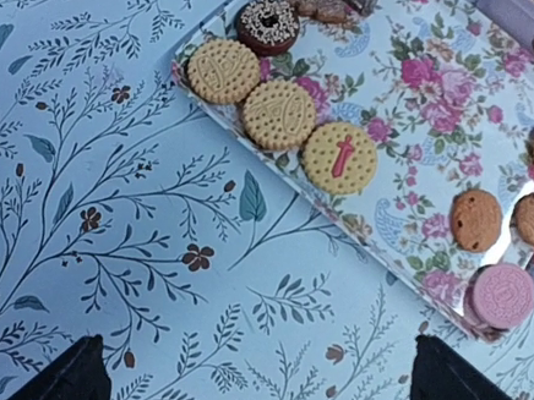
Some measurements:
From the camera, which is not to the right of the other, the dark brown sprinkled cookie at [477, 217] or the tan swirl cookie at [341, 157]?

The tan swirl cookie

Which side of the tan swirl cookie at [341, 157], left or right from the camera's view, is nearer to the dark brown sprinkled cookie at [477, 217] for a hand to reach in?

Right

